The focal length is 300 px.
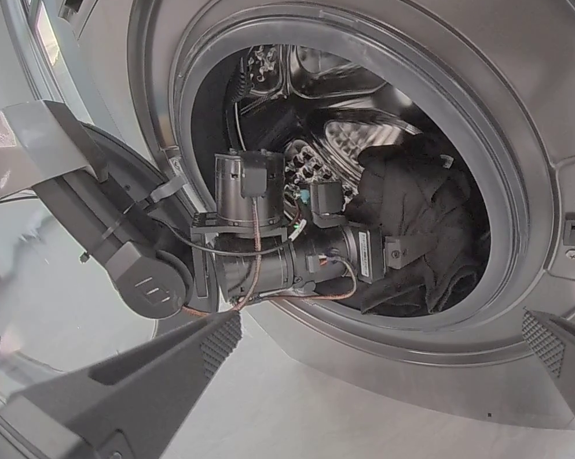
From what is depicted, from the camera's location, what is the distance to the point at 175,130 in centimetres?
29.5

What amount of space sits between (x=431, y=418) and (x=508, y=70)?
57.1 cm

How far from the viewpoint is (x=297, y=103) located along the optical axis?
549mm

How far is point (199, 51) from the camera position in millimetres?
198

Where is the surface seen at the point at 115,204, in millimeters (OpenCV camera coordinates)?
(-146, -16, 249)

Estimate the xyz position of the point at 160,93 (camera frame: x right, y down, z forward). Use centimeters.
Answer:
(-12.8, -12.2, 26.9)

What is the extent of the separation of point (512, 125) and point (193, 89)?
0.750 feet

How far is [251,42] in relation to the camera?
0.16 metres

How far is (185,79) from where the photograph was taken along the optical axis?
0.747 feet

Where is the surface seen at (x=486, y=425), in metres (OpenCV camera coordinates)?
(0.297, 0.350, 0.399)

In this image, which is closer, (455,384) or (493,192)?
(493,192)

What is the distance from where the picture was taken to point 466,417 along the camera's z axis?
0.43 m

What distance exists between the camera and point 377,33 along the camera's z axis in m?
0.12

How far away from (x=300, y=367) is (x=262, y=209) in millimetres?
550

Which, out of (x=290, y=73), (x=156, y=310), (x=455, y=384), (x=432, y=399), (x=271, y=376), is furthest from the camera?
(x=271, y=376)

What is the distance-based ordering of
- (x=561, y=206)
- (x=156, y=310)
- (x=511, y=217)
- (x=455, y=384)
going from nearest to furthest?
(x=561, y=206)
(x=511, y=217)
(x=156, y=310)
(x=455, y=384)

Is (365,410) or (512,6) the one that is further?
(365,410)

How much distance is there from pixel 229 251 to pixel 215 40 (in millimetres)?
150

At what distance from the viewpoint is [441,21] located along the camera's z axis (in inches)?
3.73

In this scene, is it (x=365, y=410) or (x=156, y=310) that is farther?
(x=365, y=410)

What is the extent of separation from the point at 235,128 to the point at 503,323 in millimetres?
338

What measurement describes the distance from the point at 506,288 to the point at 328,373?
51.8 cm

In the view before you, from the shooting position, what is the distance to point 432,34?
102 mm
